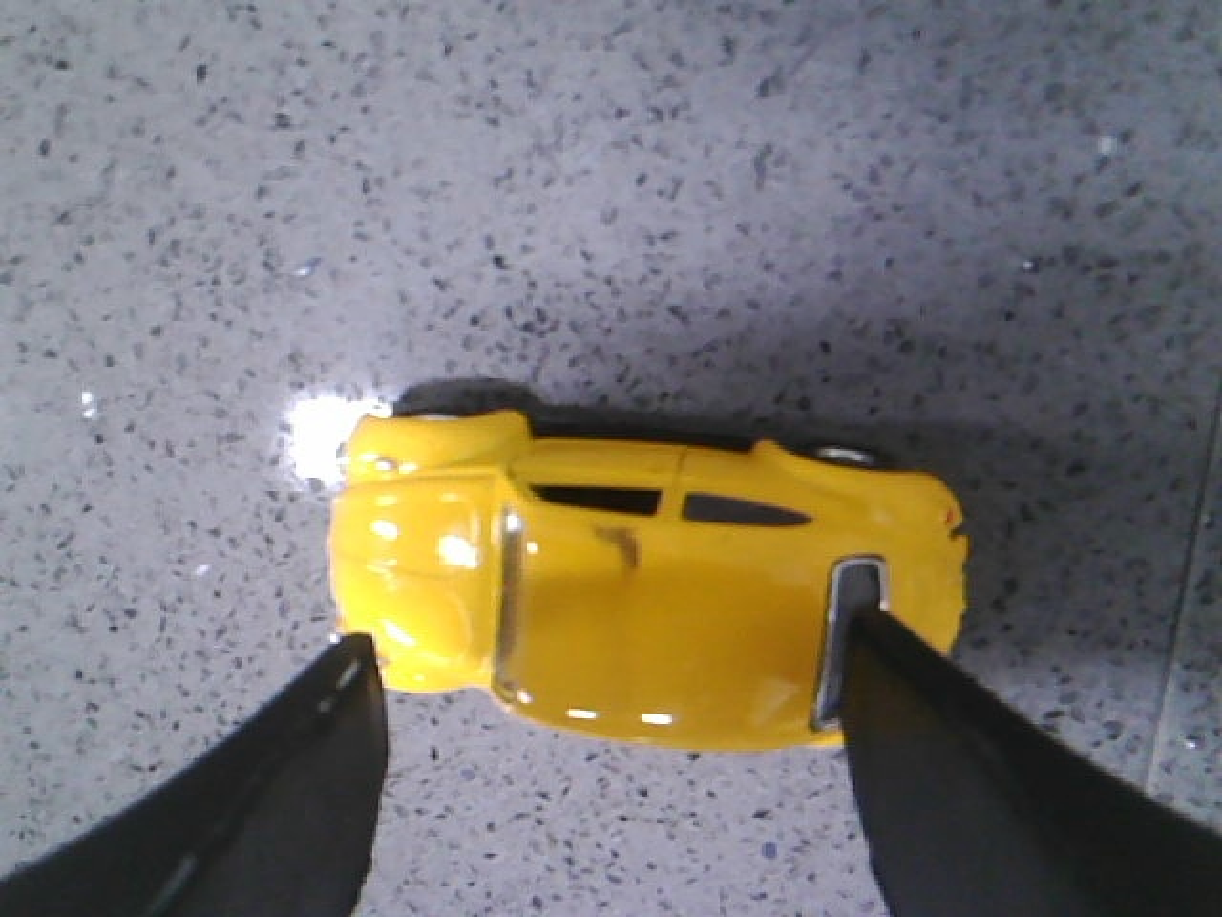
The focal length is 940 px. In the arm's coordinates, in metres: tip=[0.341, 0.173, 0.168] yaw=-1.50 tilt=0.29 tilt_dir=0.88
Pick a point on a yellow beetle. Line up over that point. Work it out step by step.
Yellow beetle: pixel (638, 591)
Spot straight below the gripper: (654, 639)
Error right in the image ~ -0.002 m
Error up in the image ~ 0.007 m
Image right, in the arm's axes = (cos(yaw), sin(yaw)) = (cos(-1.50), sin(-1.50)) = (0.071, -0.997)
Image up, in the arm's axes = (-sin(yaw), cos(yaw)) = (0.997, 0.071)
Move = error right * image right + error up * image up = -0.002 * (0.071, -0.997) + 0.007 * (0.997, 0.071) = (0.007, 0.002) m
New position = tip + move = (0.341, 0.173) + (0.007, 0.002) = (0.348, 0.175) m
Distance to move = sqrt(0.007**2 + 0.002**2) = 0.007 m
Lined up already (within 0.02 m)? 0.007 < 0.02, so yes
